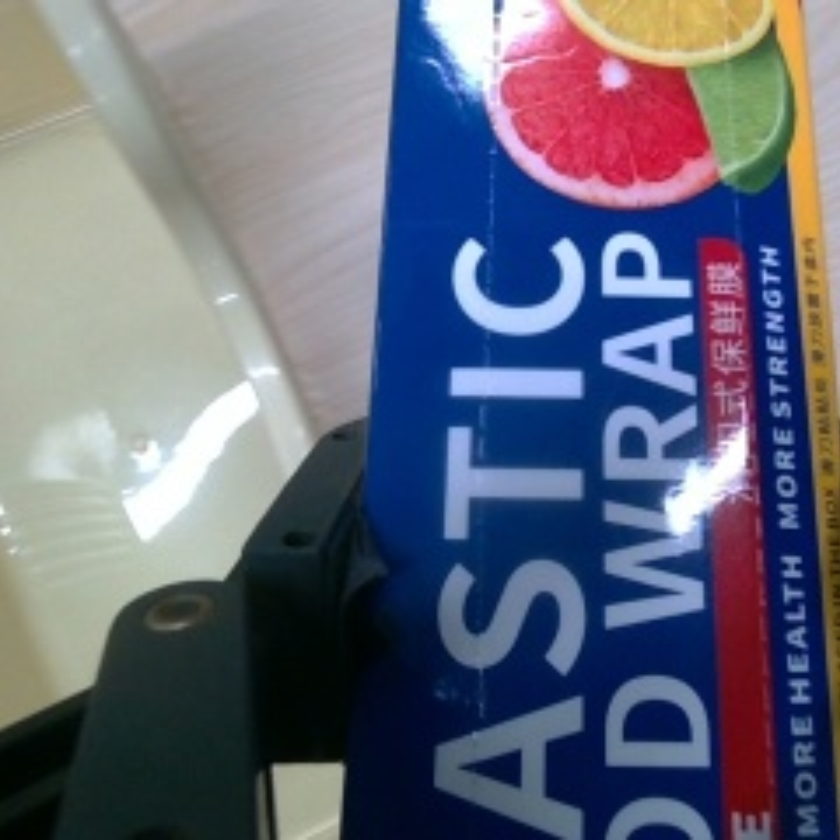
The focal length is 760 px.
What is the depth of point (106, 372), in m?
0.322
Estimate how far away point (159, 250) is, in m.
0.326
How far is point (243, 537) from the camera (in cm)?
32.7
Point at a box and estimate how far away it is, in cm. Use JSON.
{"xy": [607, 691], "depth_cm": 7.9}
